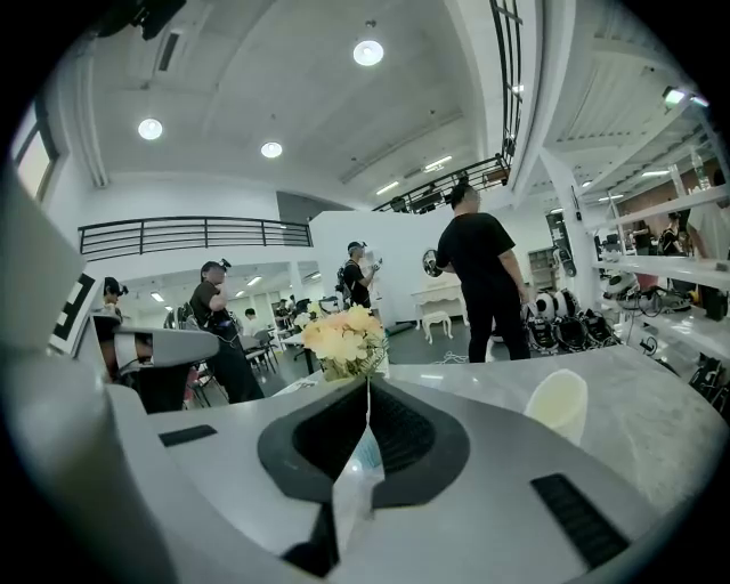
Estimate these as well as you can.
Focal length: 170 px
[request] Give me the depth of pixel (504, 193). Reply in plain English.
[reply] Close to 338 cm.
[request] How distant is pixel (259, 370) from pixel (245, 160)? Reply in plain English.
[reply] Approximately 561 cm.
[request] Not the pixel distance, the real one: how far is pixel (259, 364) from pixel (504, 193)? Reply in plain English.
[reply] 715 cm or so.
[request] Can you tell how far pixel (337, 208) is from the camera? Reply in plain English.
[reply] The depth is 668 cm.
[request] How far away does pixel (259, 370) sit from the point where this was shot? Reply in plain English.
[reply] 302 cm, roughly.
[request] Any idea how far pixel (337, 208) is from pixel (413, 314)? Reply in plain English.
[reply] Somewhere around 554 cm.
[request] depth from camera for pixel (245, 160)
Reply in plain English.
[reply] Roughly 358 cm.
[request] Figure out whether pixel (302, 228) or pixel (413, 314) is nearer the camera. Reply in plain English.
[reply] The nearer one is pixel (413, 314).
